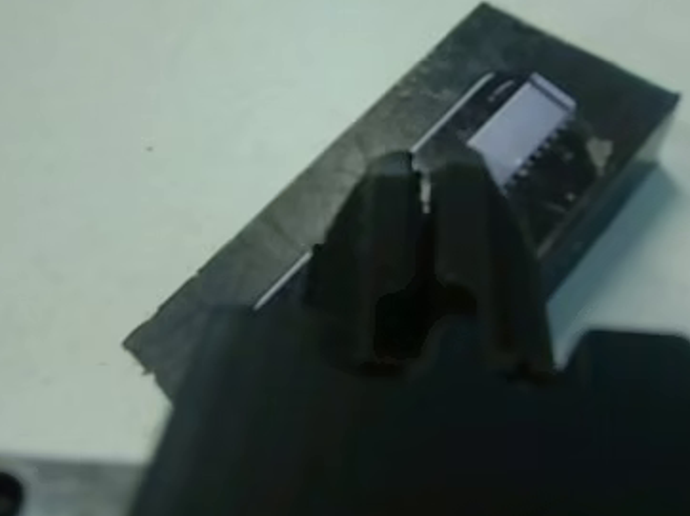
real distance point [189, 21] to the lid at [572, 117]: 131 millimetres
range to the lid at [572, 117]: 103 millimetres
point [145, 86] range from camera: 173 millimetres
point [149, 14] camera distance: 188 millimetres
point [189, 21]/point [6, 440] farther from lens: Point [189, 21]
